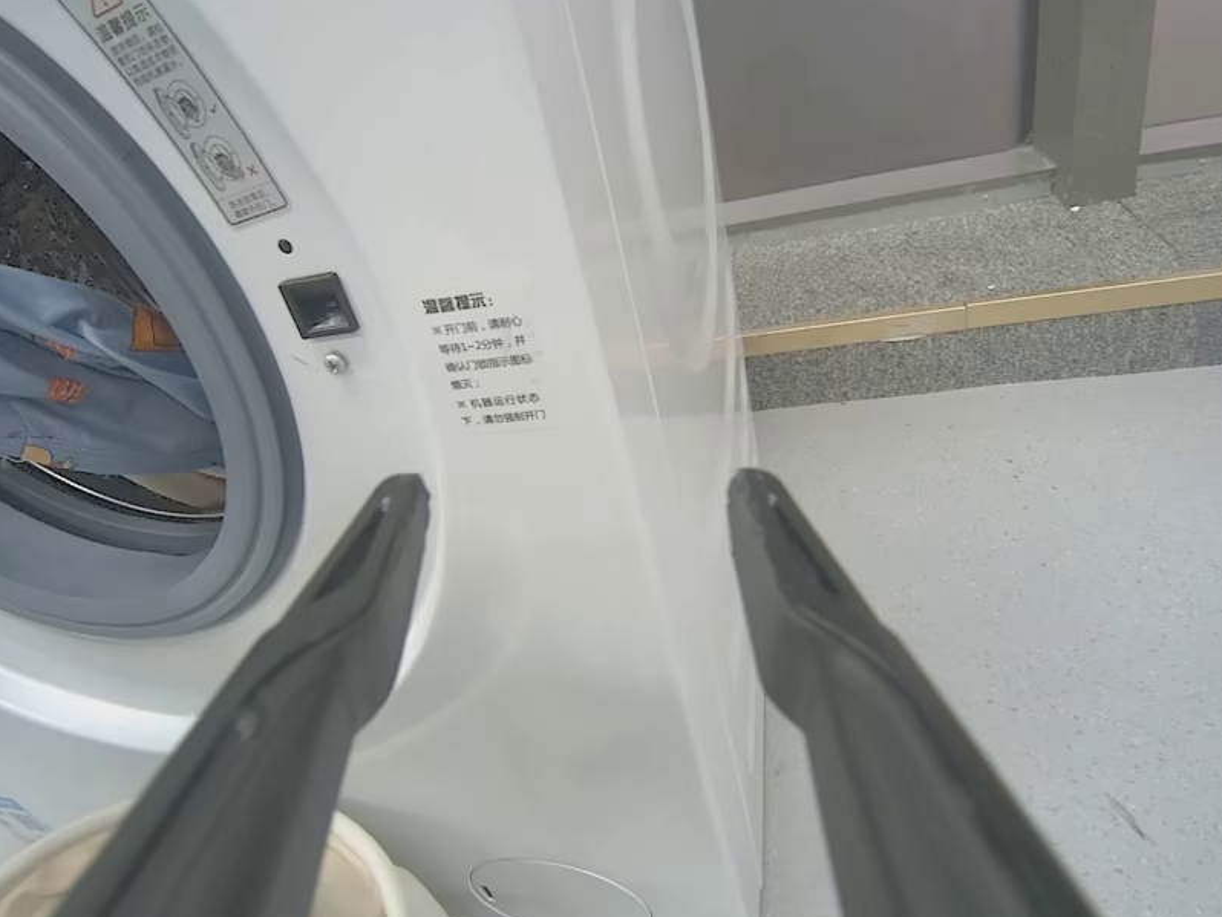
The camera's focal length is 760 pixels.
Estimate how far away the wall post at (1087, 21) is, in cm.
89.8
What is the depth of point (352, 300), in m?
0.258
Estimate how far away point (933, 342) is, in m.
0.911
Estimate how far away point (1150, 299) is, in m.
0.833
